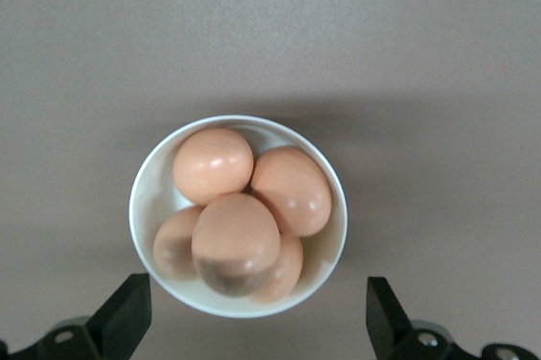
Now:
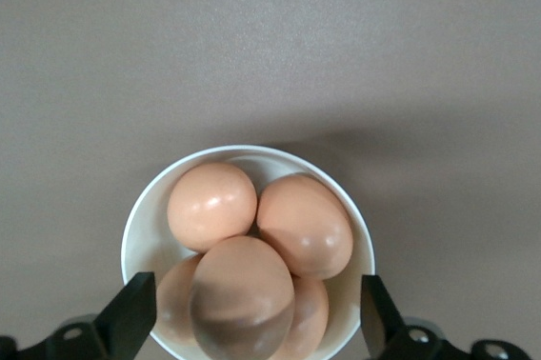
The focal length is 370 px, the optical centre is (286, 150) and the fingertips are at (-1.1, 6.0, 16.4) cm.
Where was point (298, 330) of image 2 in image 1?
[277, 275]
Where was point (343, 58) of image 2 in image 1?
[341, 50]
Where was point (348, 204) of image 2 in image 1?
[331, 176]
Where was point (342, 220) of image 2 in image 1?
[324, 189]
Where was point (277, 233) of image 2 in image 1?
[269, 194]
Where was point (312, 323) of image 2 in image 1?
[288, 271]
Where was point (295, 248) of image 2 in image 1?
[283, 208]
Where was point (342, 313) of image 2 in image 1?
[313, 266]
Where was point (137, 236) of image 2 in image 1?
[145, 185]
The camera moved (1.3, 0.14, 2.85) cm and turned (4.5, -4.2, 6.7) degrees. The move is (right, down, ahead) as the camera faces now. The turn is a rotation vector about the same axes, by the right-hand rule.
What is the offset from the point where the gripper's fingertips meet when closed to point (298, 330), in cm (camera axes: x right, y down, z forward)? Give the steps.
In image 1: (277, 275)
Lens distortion: small
Without the rotation = (277, 275) rotated by (-4.5, 4.2, -6.7) degrees = (321, 307)
Parallax in x = 321 - 298 = 23 px
Pixels from centre = 321 - 286 = 35 px
Depth = (focal length · move right - pixels from centre · move ahead) / parallax = (370 · 1.3 - 35 · 2.85) / 23 = (481 - 99.75) / 23 = 381.25 / 23 = 16.6 cm
Right of the camera = (x - centre x) · depth / focal length = (298 - 286) · 16.6 / 370 = 0.5 cm
Down from the camera = (y - centre y) · depth / focal length = (330 - 150) · 16.6 / 370 = 8.1 cm
From the fingertips = (right, down, depth) - fingertips = (0.5, 8.1, 16.6) - (-1.1, 6.0, 16.4) = (1.6, 2.1, 0.2) cm
If I closed now, would that point be between the fingertips? no
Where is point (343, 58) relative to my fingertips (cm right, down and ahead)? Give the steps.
In image 1: (341, 50)
Lens distortion: small
Without the rotation = (341, 50) rotated by (-4.5, 4.2, -6.7) degrees = (357, 72)
Parallax in x = 357 - 343 = 14 px
Pixels from centre = 357 - 286 = 71 px
Depth = (focal length · move right - pixels from centre · move ahead) / parallax = (370 · 1.3 - 71 · 2.85) / 14 = (481 - 202.35) / 14 = 278.65 / 14 = 19.9 cm
Right of the camera = (x - centre x) · depth / focal length = (343 - 286) · 19.9 / 370 = 3.1 cm
Down from the camera = (y - centre y) · depth / focal length = (58 - 150) · 19.9 / 370 = -4.9 cm
From the fingertips = (right, down, depth) - fingertips = (3.1, -4.9, 19.9) - (-1.1, 6.0, 16.4) = (4.2, -10.9, 3.5) cm
If I closed now, would that point be between the fingertips? no
